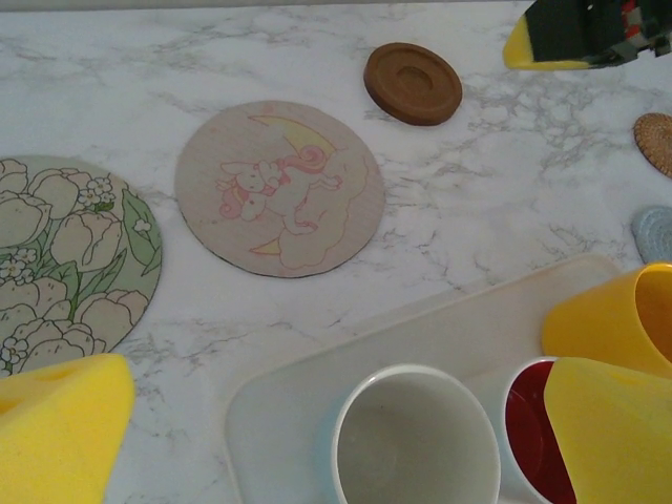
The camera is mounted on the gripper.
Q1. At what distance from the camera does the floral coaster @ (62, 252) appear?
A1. Around 29.0 centimeters

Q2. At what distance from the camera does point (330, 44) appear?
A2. Around 44.6 centimeters

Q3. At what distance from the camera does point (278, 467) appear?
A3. Around 26.2 centimeters

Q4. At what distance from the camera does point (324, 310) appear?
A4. Around 31.7 centimeters

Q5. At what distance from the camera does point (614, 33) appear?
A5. Around 24.5 centimeters

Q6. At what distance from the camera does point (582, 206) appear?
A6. Around 42.8 centimeters

